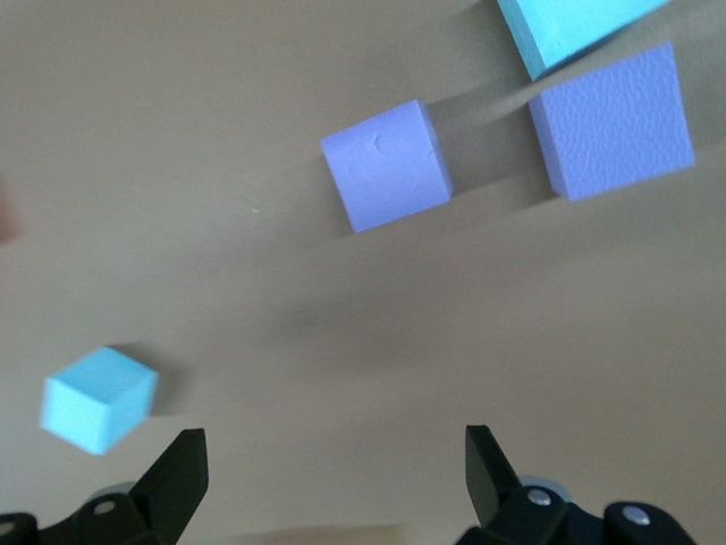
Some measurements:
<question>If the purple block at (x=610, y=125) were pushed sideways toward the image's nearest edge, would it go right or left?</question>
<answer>right</answer>
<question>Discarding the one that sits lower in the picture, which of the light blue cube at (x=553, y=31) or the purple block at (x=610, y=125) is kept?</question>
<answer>the light blue cube</answer>
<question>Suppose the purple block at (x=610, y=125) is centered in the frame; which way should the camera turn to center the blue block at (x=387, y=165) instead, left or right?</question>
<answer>left</answer>
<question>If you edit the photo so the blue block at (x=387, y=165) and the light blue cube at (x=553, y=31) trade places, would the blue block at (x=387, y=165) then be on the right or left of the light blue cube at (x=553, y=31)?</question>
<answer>right</answer>
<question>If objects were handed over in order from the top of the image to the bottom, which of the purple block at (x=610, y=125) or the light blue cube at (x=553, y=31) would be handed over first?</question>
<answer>the light blue cube</answer>
